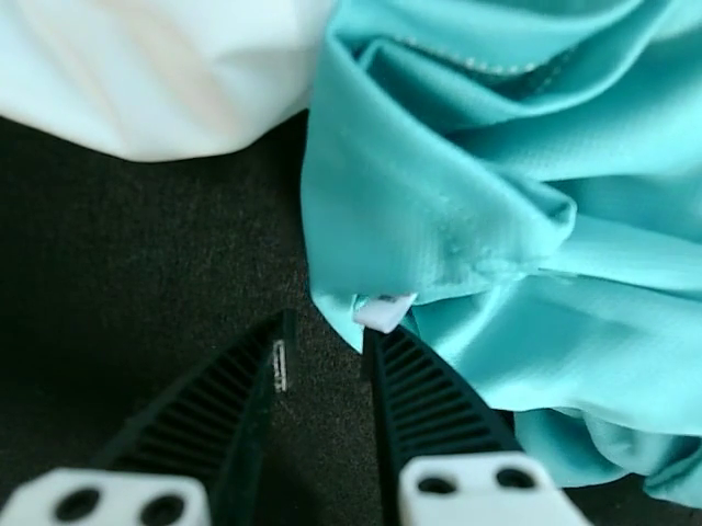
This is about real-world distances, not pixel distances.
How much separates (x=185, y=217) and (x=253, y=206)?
25 mm

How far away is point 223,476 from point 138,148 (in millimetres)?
121

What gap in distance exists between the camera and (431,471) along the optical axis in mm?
78

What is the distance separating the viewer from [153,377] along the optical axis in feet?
0.664

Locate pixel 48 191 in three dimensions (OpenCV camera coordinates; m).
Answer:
(-0.104, -0.024, 0.180)

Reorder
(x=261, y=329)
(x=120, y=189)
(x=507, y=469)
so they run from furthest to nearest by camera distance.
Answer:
1. (x=120, y=189)
2. (x=261, y=329)
3. (x=507, y=469)

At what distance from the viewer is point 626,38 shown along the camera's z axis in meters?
0.128

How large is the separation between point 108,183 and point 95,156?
0.033 ft

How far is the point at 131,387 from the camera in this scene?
8.03 inches

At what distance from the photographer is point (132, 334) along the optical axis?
19.7cm

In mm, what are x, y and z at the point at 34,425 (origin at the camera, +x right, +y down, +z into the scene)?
(-129, 71, 211)

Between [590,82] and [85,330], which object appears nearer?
[590,82]

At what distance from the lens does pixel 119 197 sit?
180mm

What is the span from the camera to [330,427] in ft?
0.697

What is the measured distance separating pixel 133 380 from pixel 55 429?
43 millimetres

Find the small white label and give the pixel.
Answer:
(384, 311)

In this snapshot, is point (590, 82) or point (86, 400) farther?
point (86, 400)

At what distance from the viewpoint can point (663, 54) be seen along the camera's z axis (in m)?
0.132
